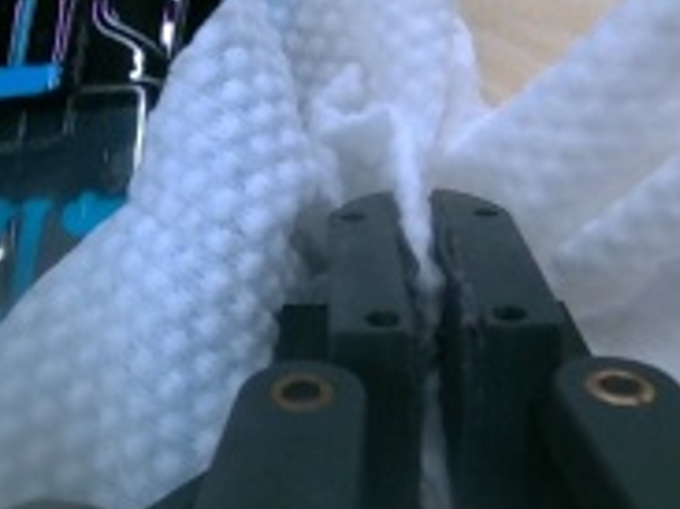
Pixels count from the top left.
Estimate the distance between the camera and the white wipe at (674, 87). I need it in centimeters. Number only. 7.7
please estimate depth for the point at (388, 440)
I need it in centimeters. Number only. 6.7
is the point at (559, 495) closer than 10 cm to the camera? yes
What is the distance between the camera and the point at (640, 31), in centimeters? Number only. 7.6
